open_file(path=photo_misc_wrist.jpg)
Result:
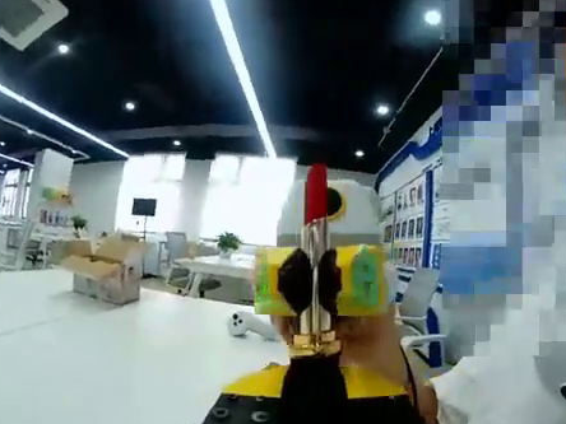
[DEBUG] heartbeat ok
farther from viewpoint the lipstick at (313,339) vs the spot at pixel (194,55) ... the spot at pixel (194,55)
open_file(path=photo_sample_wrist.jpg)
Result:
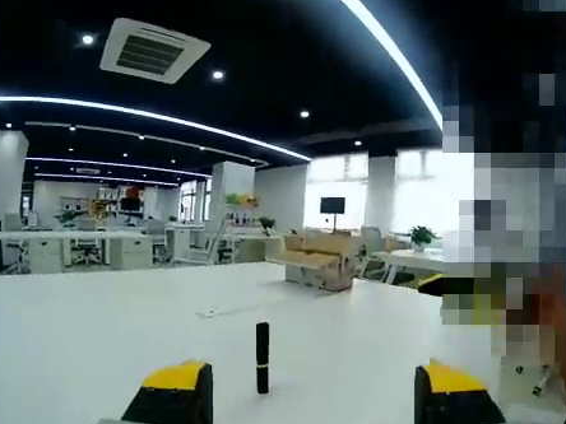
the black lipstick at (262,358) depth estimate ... 1 foot
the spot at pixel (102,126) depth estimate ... 14 feet
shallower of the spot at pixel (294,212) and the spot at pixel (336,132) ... the spot at pixel (336,132)
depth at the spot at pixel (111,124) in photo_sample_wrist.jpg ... 13 feet
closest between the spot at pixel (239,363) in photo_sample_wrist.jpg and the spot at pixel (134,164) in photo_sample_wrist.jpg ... the spot at pixel (239,363) in photo_sample_wrist.jpg
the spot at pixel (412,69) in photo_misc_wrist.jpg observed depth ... 8 feet
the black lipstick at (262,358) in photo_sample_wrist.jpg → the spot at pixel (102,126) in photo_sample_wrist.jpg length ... 18 feet
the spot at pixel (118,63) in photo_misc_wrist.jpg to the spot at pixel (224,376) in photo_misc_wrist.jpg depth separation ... 7 feet
